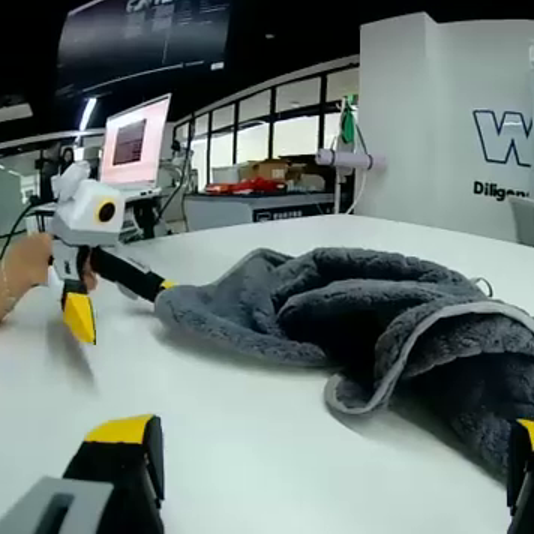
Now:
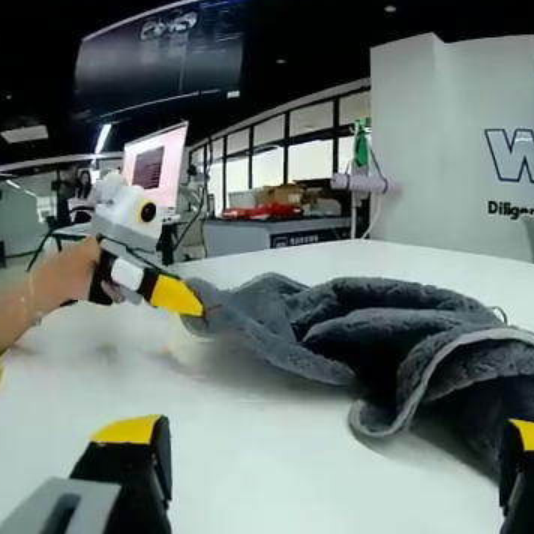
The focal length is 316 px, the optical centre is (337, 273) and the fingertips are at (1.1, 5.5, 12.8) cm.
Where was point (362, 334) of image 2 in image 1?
[339, 304]
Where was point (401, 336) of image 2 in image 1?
[380, 307]
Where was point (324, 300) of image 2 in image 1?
[304, 271]
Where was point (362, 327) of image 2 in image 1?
[339, 297]
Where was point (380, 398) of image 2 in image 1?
[357, 373]
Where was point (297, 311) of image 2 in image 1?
[277, 282]
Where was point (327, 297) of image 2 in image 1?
[307, 267]
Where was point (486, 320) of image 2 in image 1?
[470, 293]
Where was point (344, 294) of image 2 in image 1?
[323, 265]
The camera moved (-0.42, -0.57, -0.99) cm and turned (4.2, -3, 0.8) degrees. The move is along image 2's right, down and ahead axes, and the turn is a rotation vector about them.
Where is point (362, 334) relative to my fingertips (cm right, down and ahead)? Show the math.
Match in image 1: (339, 304)
Lens distortion: small
Without the rotation = (339, 304) rotated by (-4.2, 3, -0.8) degrees = (356, 328)
Shift in x = 356 − 362 = -6 px, too small to triangulate
Depth ≈ 23.9 cm
Right of the camera = (x − centre x) × depth / focal length = (362 − 337) × 23.9 / 316 = 1.9 cm
Down from the camera = (y − centre y) × depth / focal length = (334 − 273) × 23.9 / 316 = 4.6 cm
Offset = (right, down, depth) − fingertips = (1.9, 4.6, 23.9) − (1.1, 5.5, 12.8) = (0.8, -0.9, 11.1) cm
Is that point where the fingertips would close? no
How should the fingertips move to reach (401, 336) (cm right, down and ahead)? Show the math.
Match in image 1: (380, 307)
Lens distortion: small
Without the rotation = (380, 307) rotated by (-4.2, 3, -0.8) degrees = (398, 330)
Shift in y = 330 − 336 = -6 px, too small to triangulate
Depth ≈ 22.1 cm
Right of the camera ≈ 4.6 cm
Down from the camera ≈ 4.5 cm
Offset = (right, down, depth) − fingertips = (4.6, 4.5, 22.1) − (1.1, 5.5, 12.8) = (3.5, -1.0, 9.3) cm
Is that point where the fingertips would close? no
